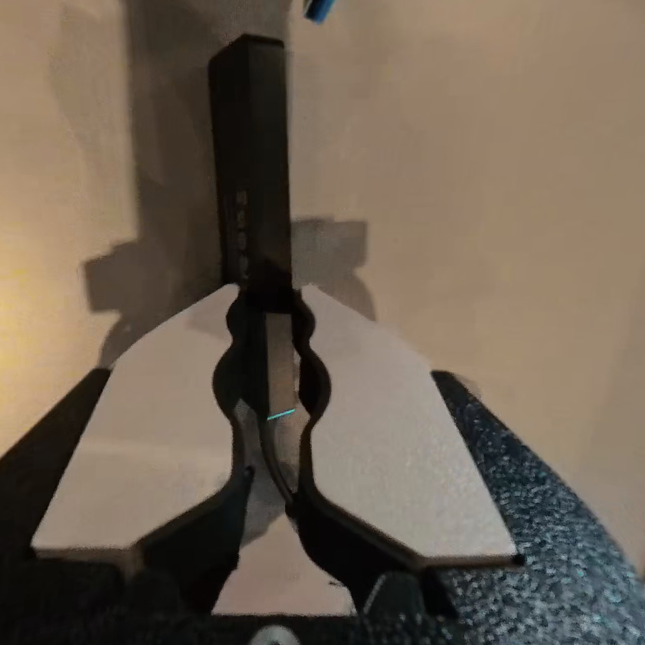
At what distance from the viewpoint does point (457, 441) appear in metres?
0.083

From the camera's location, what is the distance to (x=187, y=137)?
0.474ft

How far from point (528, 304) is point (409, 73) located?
118 mm

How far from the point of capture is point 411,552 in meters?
0.065

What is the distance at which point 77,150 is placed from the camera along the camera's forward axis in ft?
0.430

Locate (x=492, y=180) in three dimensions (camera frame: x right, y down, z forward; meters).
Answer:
(0.068, -0.058, 0.204)

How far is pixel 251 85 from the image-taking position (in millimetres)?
120

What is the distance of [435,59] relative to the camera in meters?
0.178

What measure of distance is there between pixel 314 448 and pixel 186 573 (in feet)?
0.089

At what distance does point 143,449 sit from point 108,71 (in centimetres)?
11.3

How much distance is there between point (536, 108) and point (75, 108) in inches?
6.90

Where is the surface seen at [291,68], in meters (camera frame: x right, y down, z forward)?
(-0.011, -0.082, 0.154)

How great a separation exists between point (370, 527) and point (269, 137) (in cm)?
10.0

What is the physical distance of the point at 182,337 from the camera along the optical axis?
10.2 centimetres

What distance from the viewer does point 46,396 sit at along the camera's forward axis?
0.470 feet

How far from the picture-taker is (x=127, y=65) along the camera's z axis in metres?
0.132

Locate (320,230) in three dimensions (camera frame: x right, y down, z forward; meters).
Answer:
(-0.002, -0.034, 0.173)
